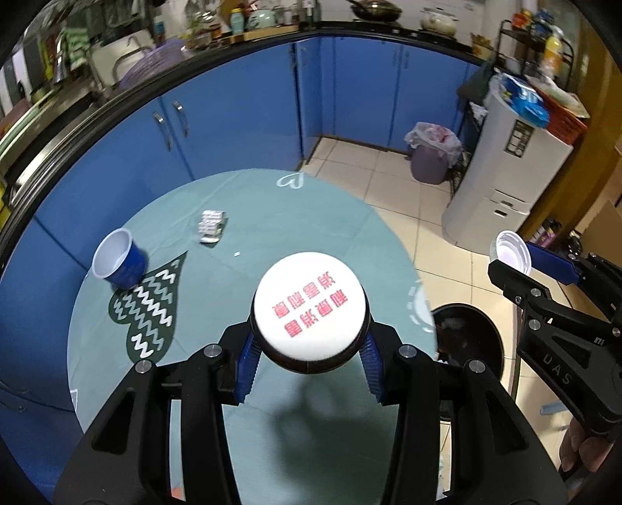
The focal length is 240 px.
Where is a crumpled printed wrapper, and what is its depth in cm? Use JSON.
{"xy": [212, 227], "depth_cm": 30.9}
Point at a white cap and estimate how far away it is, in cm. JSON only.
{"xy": [308, 308], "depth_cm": 8.3}
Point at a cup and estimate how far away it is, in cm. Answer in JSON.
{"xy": [511, 252], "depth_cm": 13.5}
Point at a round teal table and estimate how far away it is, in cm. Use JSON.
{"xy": [272, 232], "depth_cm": 32.3}
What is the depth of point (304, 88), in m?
1.022
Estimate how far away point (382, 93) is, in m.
1.139
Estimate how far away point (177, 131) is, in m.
0.483
